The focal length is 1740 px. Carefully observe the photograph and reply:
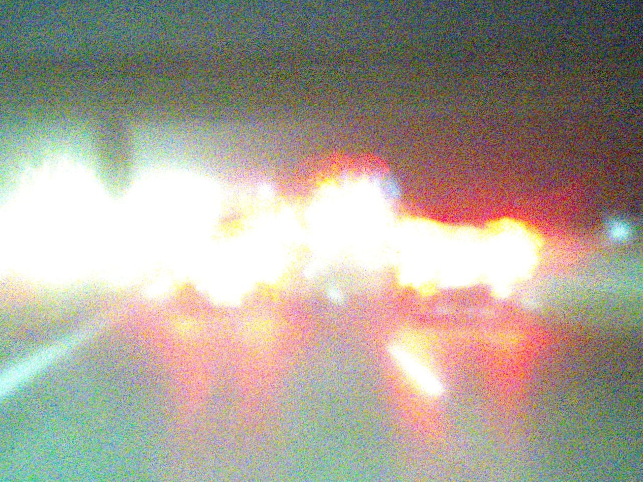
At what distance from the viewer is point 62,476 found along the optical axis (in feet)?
33.6

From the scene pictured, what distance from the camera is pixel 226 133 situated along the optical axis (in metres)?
20.8

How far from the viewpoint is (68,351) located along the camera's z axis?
1979 centimetres

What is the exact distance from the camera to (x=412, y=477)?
10.3m

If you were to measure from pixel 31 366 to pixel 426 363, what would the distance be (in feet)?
13.5

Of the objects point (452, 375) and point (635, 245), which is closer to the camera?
point (452, 375)

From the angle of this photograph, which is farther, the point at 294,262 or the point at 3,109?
the point at 3,109

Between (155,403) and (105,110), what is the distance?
4210 centimetres

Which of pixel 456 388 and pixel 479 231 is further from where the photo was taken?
pixel 479 231

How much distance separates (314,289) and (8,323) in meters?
7.29

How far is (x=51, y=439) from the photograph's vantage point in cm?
1195

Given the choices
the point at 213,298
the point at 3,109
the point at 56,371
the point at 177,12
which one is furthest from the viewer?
the point at 3,109

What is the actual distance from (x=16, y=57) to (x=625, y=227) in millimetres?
24227

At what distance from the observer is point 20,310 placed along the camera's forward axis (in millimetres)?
22681

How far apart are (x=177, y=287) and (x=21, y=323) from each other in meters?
5.33

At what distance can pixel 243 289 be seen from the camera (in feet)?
90.5

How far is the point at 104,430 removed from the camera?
12.2 meters

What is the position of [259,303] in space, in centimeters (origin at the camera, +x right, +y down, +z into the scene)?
(-98, 99, 2760)

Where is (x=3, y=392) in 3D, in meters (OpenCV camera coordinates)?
(-2.76, 1.30, 15.05)

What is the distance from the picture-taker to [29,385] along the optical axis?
15946mm

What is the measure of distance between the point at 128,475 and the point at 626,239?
56.1m

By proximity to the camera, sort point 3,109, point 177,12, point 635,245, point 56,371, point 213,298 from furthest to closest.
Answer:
point 635,245
point 3,109
point 213,298
point 177,12
point 56,371

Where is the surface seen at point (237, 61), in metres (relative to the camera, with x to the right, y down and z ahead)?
(-1.00, -2.13, 20.80)
